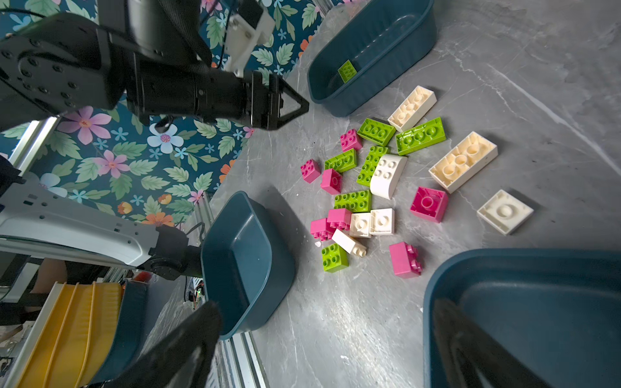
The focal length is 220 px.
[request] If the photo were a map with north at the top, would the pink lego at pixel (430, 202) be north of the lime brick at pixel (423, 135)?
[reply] no
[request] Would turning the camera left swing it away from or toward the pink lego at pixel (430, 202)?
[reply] away from
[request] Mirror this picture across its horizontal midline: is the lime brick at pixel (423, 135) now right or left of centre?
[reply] right
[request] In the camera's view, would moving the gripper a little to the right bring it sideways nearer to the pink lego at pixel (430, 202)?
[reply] yes
